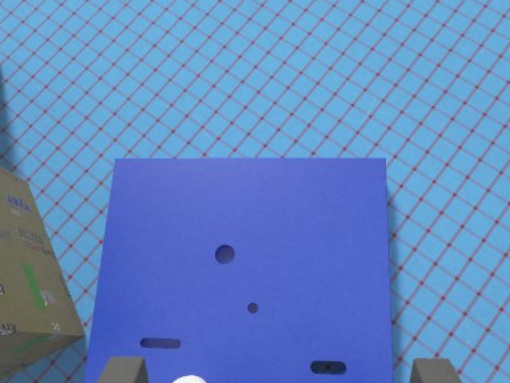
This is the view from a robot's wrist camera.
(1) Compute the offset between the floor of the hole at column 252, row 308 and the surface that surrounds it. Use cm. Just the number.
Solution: 0.4
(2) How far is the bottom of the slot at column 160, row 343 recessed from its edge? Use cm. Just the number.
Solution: 0.4
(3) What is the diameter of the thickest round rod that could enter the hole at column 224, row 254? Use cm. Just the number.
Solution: 0.9
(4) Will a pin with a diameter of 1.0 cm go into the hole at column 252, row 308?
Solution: no
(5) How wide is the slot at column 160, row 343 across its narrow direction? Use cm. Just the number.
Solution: 0.4
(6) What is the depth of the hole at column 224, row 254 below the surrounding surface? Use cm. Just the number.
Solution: 0.6
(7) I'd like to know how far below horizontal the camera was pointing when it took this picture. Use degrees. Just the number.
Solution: 68
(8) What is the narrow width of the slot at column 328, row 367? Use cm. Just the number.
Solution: 0.5
